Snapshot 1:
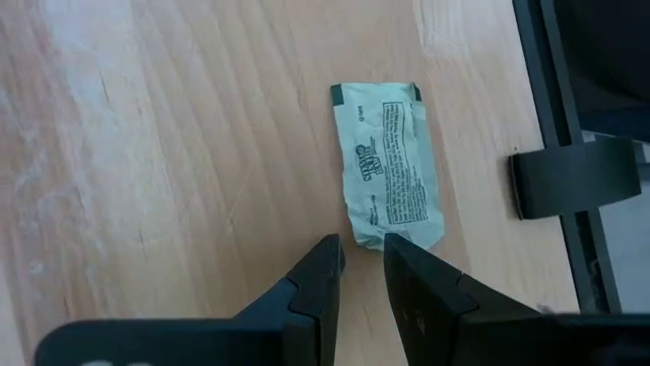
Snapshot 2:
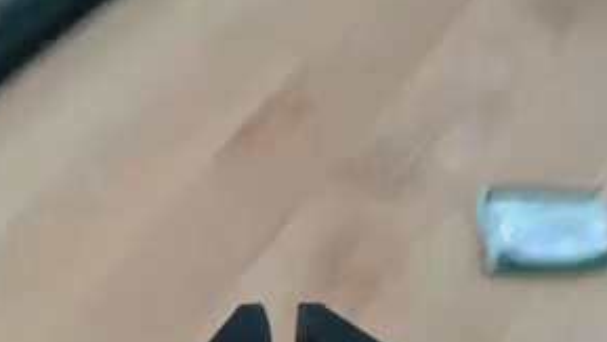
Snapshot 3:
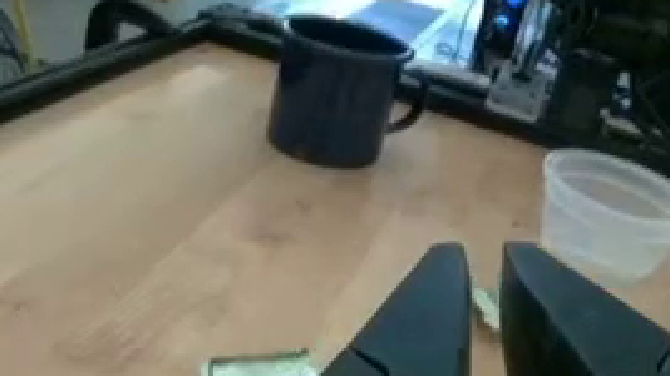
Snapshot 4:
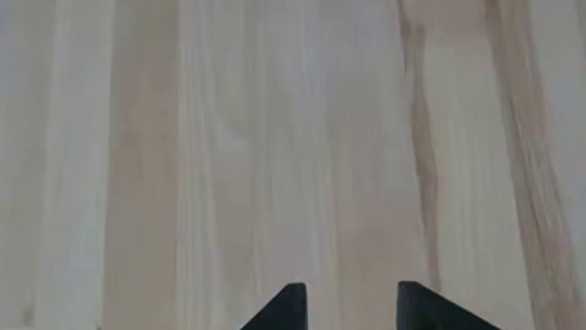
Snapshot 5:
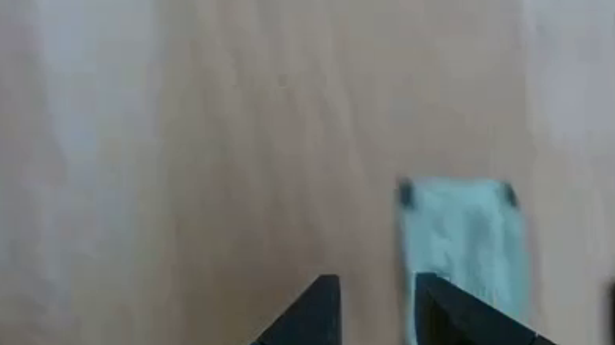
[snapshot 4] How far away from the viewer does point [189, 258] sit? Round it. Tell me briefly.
Depth: 11 in.
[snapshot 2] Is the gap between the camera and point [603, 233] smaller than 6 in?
No
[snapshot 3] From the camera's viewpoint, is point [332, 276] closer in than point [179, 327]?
No
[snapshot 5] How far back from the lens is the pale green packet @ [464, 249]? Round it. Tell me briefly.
Maybe 5 in.
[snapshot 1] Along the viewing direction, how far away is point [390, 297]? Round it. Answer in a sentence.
Its depth is about 4 in.
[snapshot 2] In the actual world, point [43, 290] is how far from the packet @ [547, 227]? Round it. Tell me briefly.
Approximately 8 in.
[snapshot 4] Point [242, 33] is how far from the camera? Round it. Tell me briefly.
Maybe 13 in.
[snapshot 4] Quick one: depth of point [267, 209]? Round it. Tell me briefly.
Around 11 in.
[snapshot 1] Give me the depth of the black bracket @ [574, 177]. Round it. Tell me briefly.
About 5 in from the camera.
